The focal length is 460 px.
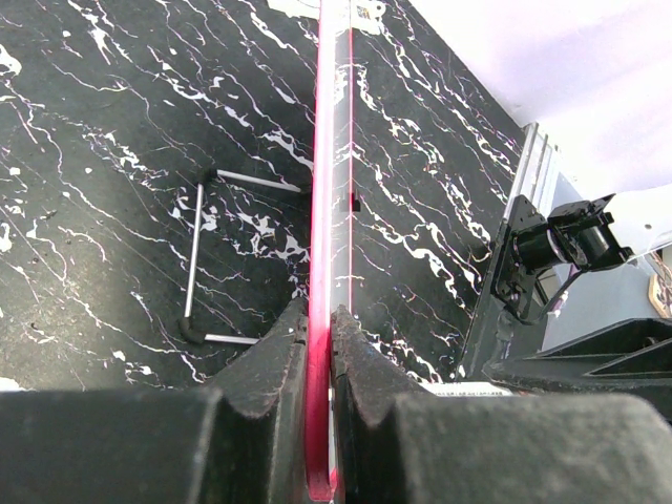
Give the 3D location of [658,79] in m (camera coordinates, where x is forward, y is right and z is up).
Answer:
(0.682, 0.482, 0.257)

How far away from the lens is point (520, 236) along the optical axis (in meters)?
0.638

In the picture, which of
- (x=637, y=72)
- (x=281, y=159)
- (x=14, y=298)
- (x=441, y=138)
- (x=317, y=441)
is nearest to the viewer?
(x=317, y=441)

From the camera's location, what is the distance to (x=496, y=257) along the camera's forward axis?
2.036 ft

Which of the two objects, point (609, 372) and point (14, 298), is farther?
point (14, 298)

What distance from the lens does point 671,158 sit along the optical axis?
0.761 metres

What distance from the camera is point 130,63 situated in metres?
0.398

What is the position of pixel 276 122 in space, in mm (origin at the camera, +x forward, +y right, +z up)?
(475, -62, 136)

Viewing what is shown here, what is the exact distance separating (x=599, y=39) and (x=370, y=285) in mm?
529

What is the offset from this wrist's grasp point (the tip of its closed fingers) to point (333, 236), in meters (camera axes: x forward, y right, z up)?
(-0.016, 0.005, 0.024)

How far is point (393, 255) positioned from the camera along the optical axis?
0.514 m

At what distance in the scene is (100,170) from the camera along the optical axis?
1.164 feet

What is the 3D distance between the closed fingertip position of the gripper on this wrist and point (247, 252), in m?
0.271

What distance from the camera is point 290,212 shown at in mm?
449

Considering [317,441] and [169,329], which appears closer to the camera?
[317,441]

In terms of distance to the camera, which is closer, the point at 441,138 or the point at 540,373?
the point at 540,373

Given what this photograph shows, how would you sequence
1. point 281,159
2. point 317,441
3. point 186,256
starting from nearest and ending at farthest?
point 317,441 < point 186,256 < point 281,159

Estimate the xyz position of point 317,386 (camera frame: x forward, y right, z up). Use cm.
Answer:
(11.4, -0.5, -3.4)

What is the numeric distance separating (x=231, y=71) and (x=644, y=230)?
0.471m

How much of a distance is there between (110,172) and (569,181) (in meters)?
0.775

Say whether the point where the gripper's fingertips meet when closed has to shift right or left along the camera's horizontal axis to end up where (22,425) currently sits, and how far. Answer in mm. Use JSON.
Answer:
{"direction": "left", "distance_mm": 16}

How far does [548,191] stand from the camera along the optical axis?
0.770m

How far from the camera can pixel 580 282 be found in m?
0.740

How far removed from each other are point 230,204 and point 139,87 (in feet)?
0.423

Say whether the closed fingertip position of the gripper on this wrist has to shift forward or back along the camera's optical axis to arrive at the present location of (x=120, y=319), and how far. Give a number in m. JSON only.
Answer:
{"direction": "forward", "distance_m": 0.181}

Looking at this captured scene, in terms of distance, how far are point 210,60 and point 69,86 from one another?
13.9cm

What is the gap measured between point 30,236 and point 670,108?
2.814ft
